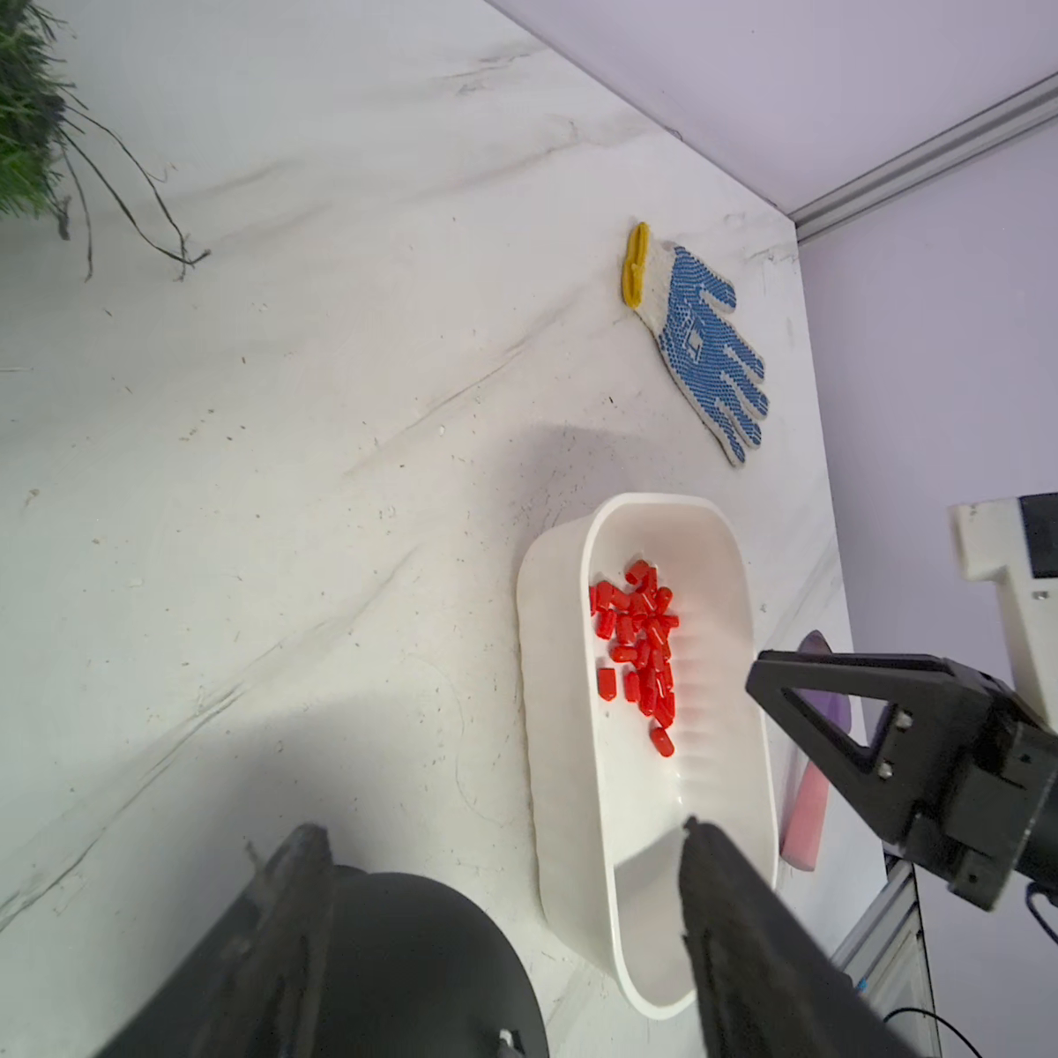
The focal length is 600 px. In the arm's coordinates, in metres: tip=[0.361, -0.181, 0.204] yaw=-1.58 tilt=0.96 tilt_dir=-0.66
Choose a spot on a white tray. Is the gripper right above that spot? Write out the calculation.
White tray: at (580, 758)
Where the gripper would land: (202, 754)
Error right in the picture ≈ 0.155 m
Error up in the picture ≈ -0.010 m
Picture right, in the arm's axes = (cos(yaw), sin(yaw)) = (cos(-1.58), sin(-1.58)) = (-0.009, -1.000)
Picture up, in the arm's axes = (-sin(yaw), cos(yaw)) = (1.000, -0.009)
Move = error right × picture right + error up × picture up = 0.155 × (-0.009, -1.000) + (-0.010) × (1.000, -0.009) = (-0.011, -0.155) m
Goal = tip + move = (0.361, -0.181) + (-0.011, -0.155) = (0.350, -0.336) m
Distance to move = √((-0.011)² + (-0.155)²) = 0.155 m
Lined up (within 0.02 m)? 0.155 ≥ 0.02, so no
